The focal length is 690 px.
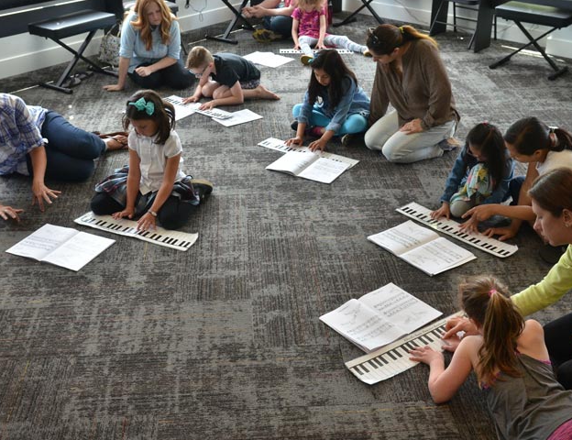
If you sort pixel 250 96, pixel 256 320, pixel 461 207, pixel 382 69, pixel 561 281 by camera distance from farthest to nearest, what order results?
pixel 250 96 → pixel 382 69 → pixel 461 207 → pixel 256 320 → pixel 561 281

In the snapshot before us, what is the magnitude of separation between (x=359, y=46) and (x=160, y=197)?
322 centimetres

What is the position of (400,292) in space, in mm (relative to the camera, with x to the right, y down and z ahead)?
(483, 308, 2940)

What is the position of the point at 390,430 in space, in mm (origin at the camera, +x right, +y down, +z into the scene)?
(343, 694, 2300)

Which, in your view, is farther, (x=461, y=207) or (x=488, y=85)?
(x=488, y=85)

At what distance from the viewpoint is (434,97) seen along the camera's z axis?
154 inches

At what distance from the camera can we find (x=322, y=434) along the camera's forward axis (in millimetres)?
2283

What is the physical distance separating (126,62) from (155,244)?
234 cm

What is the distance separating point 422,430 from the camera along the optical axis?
2.30 metres

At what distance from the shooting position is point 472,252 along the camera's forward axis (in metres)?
3.23

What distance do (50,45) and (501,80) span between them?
3.71 meters

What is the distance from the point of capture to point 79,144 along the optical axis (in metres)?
3.87

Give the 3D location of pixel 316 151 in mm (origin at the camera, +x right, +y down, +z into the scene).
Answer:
(186, -414, 4188)

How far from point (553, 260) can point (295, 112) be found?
1964mm

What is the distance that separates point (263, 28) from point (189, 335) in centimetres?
434

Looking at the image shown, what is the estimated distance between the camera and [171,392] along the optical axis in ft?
8.06

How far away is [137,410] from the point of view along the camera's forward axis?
238 centimetres

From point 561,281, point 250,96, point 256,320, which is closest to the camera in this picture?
point 561,281

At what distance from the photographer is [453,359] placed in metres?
2.33

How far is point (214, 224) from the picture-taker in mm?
3500

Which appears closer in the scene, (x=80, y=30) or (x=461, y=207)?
(x=461, y=207)

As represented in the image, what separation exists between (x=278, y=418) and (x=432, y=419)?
1.70 feet

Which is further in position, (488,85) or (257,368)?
(488,85)
